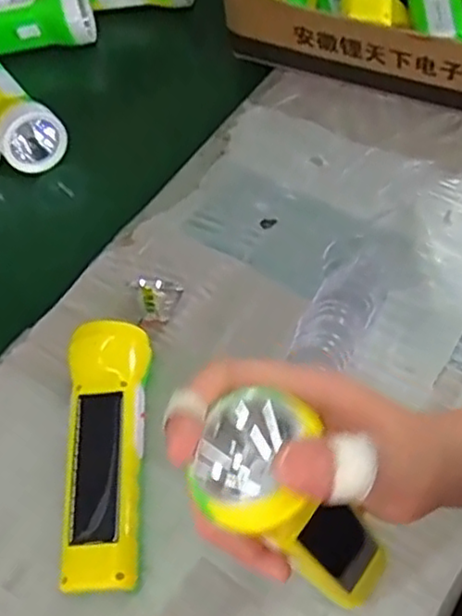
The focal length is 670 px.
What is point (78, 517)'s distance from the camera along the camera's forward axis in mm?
376

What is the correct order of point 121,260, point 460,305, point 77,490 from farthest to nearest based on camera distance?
point 121,260 → point 460,305 → point 77,490

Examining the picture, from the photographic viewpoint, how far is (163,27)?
63.7cm

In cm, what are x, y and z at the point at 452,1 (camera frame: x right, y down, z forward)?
(16.0, -21.8, 49.4)

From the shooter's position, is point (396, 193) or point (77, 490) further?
point (396, 193)

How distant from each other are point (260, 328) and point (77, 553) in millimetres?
184

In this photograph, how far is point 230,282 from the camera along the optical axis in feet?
1.583

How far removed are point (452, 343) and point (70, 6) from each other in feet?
1.332

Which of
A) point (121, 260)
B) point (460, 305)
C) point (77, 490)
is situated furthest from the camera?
point (121, 260)

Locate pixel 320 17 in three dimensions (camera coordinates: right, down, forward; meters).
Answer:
(0.067, -0.208, 0.506)

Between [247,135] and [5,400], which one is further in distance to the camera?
[247,135]

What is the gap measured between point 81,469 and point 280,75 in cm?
35.7

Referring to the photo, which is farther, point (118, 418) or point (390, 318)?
point (390, 318)

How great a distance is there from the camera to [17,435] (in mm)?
442

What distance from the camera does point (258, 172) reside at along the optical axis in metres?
0.530

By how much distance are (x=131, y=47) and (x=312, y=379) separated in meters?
0.472

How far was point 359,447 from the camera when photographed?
22.1 centimetres

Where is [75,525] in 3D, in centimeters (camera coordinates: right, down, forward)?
(-8.7, 12.3, 37.4)

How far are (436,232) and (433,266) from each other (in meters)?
0.031

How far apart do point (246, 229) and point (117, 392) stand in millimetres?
168

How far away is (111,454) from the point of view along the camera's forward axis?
39.4 centimetres

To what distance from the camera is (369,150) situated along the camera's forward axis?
1.730 feet

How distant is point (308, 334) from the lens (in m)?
0.446
